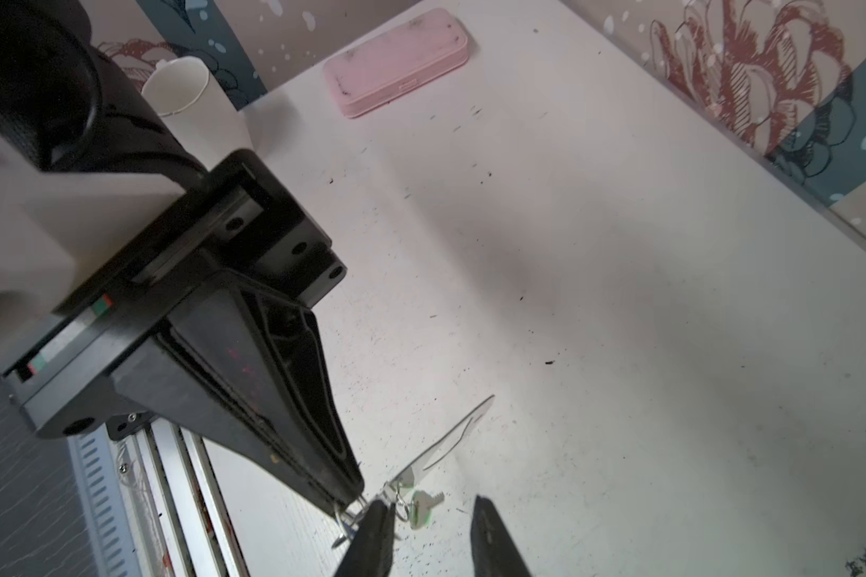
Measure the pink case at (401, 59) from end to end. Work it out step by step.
True size ≈ 20.5 cm
Edge pixels: (332, 93), (463, 30)
Apparent size = √((463 − 332)² + (93 − 30)²) = 145 px
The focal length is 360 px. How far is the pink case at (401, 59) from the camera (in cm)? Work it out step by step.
Distance = focal length × true size / apparent size = 360 × 20.5 / 145 = 50.9 cm
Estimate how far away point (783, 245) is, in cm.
39.3
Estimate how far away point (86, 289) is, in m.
0.107
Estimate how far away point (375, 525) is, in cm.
8.2
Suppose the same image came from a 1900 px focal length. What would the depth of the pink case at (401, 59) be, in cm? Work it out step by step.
Distance = focal length × true size / apparent size = 1900 × 20.5 / 145 = 268.6 cm
